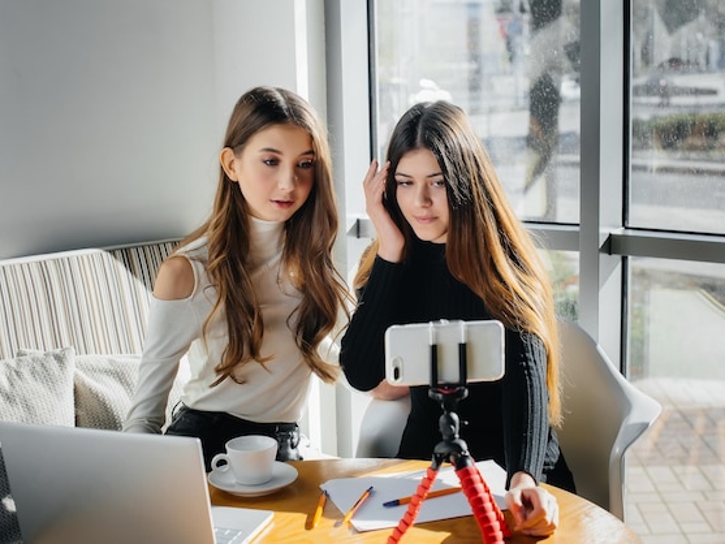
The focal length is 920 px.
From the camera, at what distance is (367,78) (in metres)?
3.16

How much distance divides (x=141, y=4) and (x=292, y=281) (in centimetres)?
124

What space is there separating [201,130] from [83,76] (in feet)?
1.57

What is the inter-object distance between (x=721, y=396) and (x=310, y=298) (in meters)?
1.17

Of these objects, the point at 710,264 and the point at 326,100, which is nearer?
the point at 710,264

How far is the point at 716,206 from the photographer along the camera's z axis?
7.85 feet

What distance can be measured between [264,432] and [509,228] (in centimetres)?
70

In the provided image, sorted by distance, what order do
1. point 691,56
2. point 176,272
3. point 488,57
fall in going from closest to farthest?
point 176,272
point 691,56
point 488,57

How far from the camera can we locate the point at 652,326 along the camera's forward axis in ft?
8.39

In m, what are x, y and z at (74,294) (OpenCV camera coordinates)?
(-0.79, 0.06, 2.52)

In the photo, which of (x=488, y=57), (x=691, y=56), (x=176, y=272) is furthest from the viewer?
(x=488, y=57)

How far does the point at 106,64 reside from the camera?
2748 mm

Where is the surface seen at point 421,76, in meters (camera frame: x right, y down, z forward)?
(0.19, -0.65, 3.06)

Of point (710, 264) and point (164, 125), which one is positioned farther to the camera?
point (164, 125)

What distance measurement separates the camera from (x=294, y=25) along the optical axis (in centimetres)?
294

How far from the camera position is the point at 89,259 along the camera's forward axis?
102 inches

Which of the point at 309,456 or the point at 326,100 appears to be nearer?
the point at 309,456

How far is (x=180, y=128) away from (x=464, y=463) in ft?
6.84

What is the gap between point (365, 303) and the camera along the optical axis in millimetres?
2039

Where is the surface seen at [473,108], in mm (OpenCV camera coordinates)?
(348, -514, 2912)

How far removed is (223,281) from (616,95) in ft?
3.88

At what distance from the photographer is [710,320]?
8.06ft

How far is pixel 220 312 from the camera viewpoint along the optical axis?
2013 millimetres
